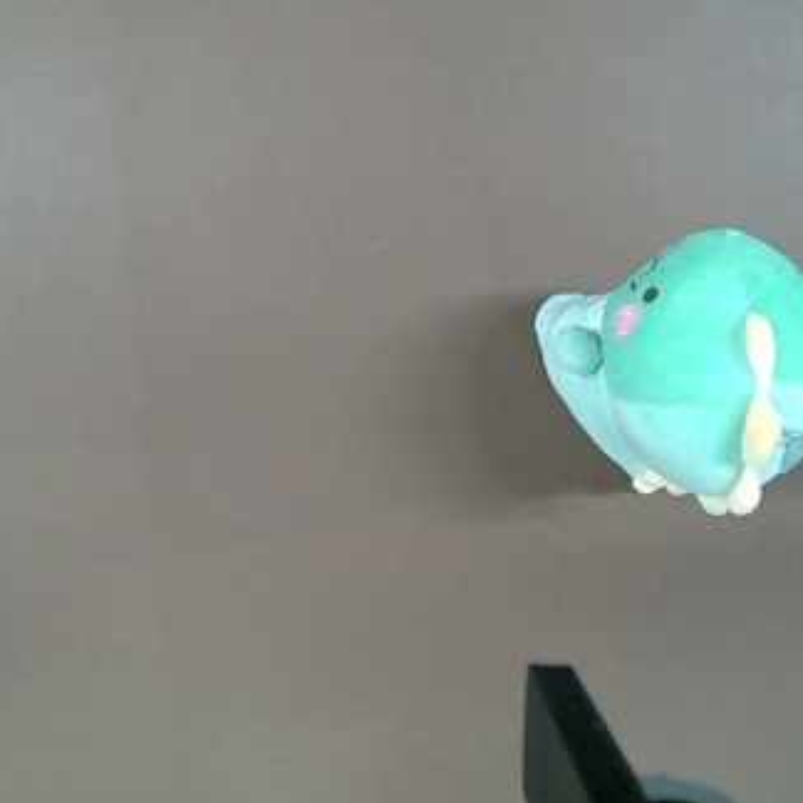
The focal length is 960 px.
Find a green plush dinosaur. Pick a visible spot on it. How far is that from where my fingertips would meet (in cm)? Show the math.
Where the fingertips would meet: pixel (252, 687), depth ≈ 16.4 cm
Green plush dinosaur: pixel (697, 370), depth ≈ 42.8 cm
Forward = object depth - fingertip depth = 42.8 - 16.4 = 26.4 cm
Right of the fingertips ≈ 18.2 cm
Down from the fingertips ≈ -4.5 cm
Total distance = sqrt(forward^2 + right^2 + down^2) = sqrt(26.4^2 + 18.2^2 + (-4.5)^2) = 32.4 cm
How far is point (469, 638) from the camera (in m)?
0.626
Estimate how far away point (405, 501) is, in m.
0.618
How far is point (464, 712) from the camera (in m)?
0.632
